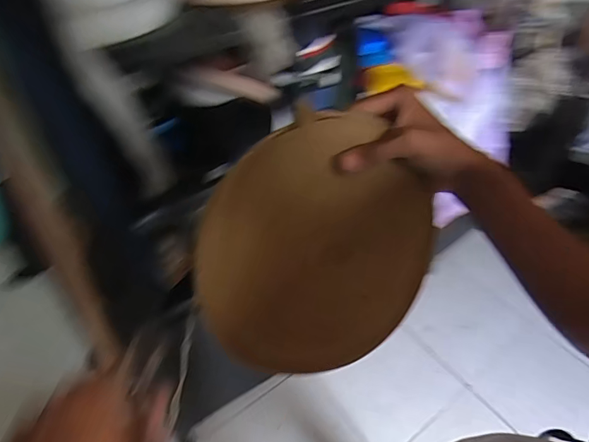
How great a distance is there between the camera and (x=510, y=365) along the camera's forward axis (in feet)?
4.870

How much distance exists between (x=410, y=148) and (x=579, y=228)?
1977mm

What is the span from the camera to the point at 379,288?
393mm

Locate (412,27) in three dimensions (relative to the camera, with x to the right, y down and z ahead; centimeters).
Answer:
(28.8, -47.3, 102.2)

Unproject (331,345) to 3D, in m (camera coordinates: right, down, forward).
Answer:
(0.034, 0.114, 0.384)

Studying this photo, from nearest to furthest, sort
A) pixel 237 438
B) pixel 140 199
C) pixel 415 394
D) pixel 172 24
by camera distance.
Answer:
pixel 172 24 < pixel 140 199 < pixel 237 438 < pixel 415 394

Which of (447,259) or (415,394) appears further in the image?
(447,259)

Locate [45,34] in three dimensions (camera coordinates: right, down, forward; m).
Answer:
(-0.276, -0.207, 0.467)

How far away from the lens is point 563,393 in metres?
1.403

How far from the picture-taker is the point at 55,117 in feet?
1.615

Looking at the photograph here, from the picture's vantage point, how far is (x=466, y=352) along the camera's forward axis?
59.51 inches

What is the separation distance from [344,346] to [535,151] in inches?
70.29

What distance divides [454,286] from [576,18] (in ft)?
3.104

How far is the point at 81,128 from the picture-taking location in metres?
0.522

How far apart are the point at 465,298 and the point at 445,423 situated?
455 millimetres

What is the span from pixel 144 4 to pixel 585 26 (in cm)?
137.3

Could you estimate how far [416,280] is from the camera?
15.86 inches

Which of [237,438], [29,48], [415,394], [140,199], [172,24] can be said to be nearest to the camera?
[29,48]

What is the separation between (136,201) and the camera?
0.635 metres

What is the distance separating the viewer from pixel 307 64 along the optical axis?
74.8 centimetres

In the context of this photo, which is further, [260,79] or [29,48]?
[260,79]

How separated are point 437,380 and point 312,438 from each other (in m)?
0.482

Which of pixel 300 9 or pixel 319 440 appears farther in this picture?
pixel 319 440
